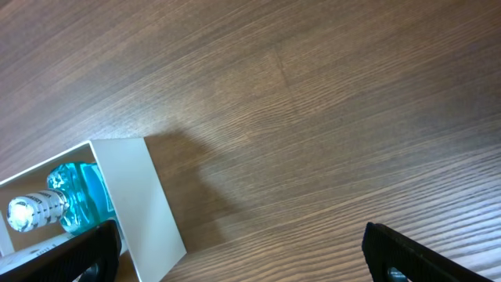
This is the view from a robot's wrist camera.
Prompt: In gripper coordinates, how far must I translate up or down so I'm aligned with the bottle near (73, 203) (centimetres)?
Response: 9.2 cm down.

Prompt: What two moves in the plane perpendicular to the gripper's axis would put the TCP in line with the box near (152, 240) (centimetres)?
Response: 12.0 cm to the left, 17.3 cm down.

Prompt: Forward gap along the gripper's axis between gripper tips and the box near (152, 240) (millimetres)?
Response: 162 mm.

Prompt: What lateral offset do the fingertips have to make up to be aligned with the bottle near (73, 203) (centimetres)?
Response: 17.6 cm to the left.

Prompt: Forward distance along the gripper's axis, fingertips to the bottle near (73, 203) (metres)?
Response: 0.131 m.

